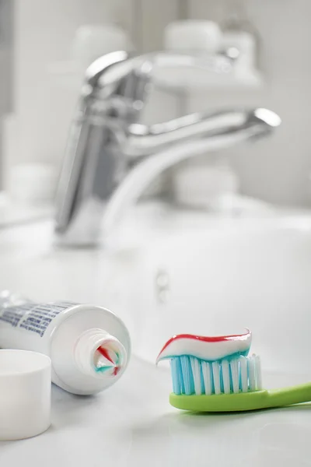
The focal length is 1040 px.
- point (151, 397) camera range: 37.9 centimeters
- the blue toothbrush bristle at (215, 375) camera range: 35.2 centimeters
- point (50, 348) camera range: 37.1 centimeters
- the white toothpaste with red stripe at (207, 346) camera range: 35.6 centimeters
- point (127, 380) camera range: 39.4 centimeters
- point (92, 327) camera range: 37.3 centimeters
